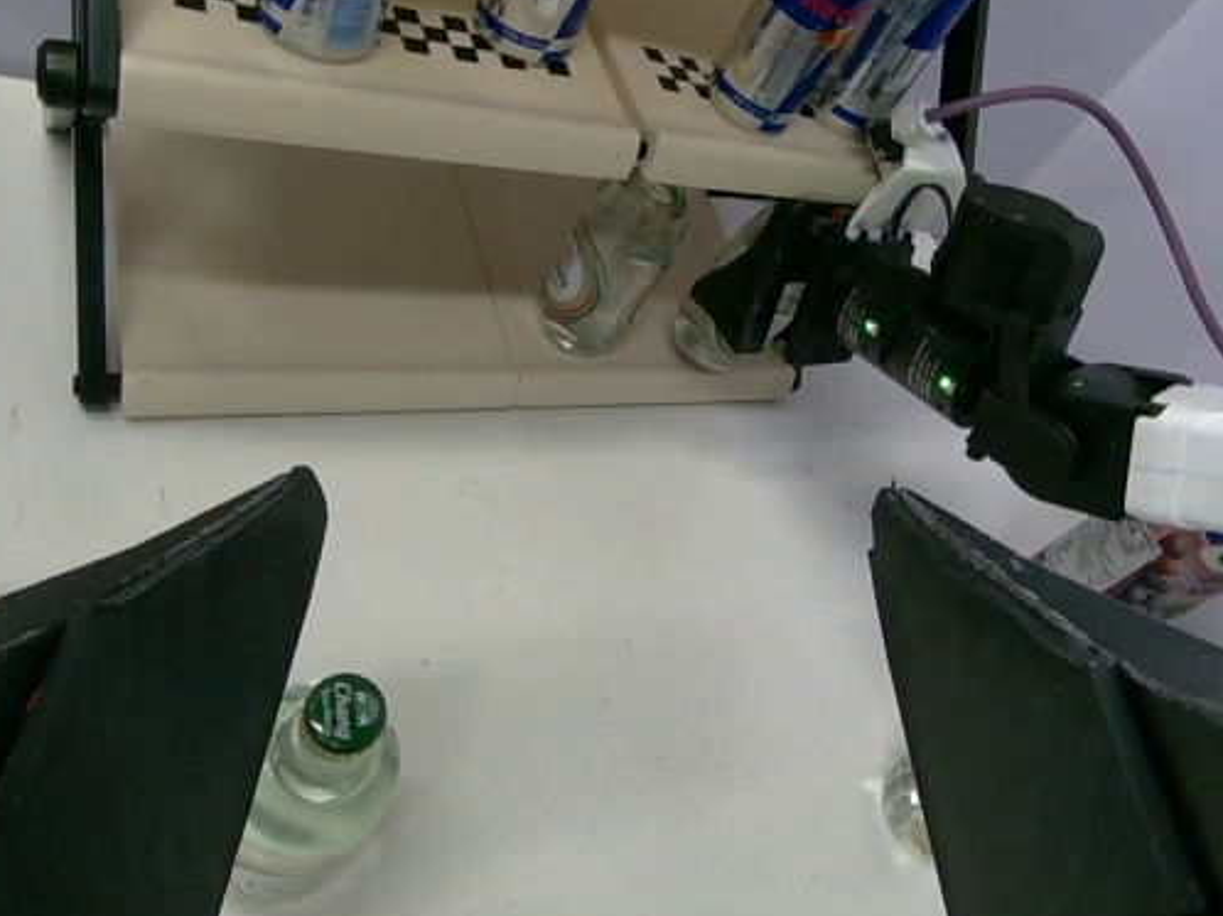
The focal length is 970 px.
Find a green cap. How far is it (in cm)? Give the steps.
Location: (345, 713)
Edges: (332, 752), (358, 675)
Span in pixels = √((358 - 332)² + (752 - 675)²) = 81 px
Physical span ≈ 2.5 cm
Distance from the camera = focal length × physical span / span in pixels = 970 × 2.5 / 81 = 29.9 cm
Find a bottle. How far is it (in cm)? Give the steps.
Location: (622, 249)
Edges: (570, 236), (651, 289)
Span in pixels = √((651 - 570)² + (289 - 236)²) = 97 px
Physical span ≈ 5.9 cm
Distance from the camera = focal length × physical span / span in pixels = 970 × 5.9 / 97 = 59.0 cm
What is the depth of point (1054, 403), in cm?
45.5
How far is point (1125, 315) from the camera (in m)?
0.904
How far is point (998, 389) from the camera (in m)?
0.477
